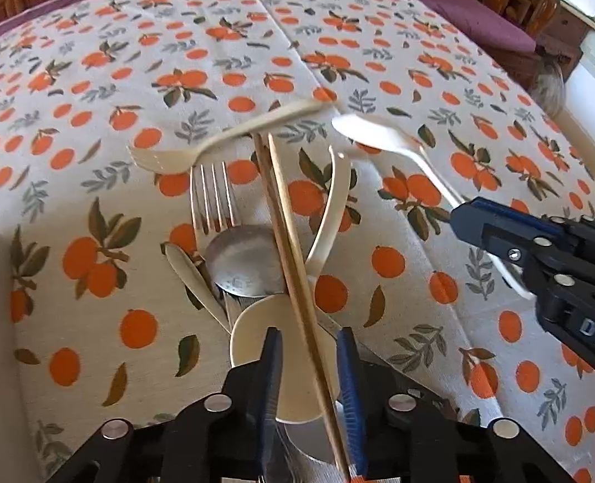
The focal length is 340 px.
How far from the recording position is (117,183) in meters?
0.200

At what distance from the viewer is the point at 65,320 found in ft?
0.499

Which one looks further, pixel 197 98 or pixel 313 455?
pixel 197 98

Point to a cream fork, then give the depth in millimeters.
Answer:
(221, 142), 223 millimeters

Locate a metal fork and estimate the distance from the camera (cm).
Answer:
[211,191], 20.3 cm

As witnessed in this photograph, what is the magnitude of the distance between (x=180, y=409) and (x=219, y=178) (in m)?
0.137

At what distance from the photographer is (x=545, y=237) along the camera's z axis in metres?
0.120

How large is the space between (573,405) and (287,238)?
223 mm

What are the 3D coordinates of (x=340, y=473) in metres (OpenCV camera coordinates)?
(0.019, 0.109, 0.132)

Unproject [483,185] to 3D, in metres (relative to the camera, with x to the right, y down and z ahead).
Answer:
(0.146, -0.046, 0.238)

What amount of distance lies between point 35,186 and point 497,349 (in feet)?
1.079

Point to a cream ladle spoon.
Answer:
(254,337)

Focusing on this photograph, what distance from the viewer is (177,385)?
146 mm

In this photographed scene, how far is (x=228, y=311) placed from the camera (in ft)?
0.548

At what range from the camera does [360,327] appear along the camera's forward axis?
17.1 cm

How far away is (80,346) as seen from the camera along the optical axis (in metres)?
0.147

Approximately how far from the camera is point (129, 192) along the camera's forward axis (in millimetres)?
197

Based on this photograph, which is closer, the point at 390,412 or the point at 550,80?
the point at 390,412

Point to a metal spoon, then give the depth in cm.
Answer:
(244,265), 16.8 cm

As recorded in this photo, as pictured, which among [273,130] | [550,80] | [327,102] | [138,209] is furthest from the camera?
[550,80]

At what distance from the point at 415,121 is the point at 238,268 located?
19.8 centimetres
